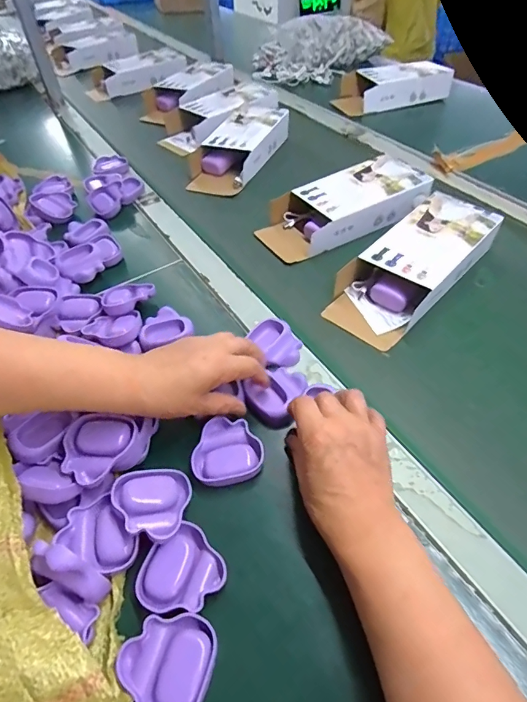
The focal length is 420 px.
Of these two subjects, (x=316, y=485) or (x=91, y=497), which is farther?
(x=91, y=497)

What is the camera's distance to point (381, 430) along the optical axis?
1.145ft

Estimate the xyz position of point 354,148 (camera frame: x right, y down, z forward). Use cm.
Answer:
(17.4, -38.8, 80.5)

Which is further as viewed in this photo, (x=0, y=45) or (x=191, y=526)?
(x=0, y=45)

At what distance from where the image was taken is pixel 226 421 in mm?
407

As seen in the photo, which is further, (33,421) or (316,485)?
(33,421)

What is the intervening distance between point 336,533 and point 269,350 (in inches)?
8.19

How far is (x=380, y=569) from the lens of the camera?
274 mm

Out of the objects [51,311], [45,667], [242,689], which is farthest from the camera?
[51,311]

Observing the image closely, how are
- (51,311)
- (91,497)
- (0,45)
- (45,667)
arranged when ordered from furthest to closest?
(0,45) > (51,311) > (91,497) > (45,667)

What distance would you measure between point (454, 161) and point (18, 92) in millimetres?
1038

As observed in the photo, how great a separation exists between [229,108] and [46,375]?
695mm

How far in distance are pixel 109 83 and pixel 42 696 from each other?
1156 mm

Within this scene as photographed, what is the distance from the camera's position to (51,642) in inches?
10.13

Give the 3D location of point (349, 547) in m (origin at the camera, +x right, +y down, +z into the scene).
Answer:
(0.060, 0.135, 0.291)

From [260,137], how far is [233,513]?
614mm

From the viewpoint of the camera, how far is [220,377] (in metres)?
0.367

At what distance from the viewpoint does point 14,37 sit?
39.53 inches

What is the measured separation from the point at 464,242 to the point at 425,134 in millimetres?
591

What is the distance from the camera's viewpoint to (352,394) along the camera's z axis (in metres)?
0.361

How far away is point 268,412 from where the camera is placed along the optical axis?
0.411 metres

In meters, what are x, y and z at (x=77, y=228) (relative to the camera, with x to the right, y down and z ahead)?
(-0.277, -0.182, 0.626)

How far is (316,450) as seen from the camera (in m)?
0.322
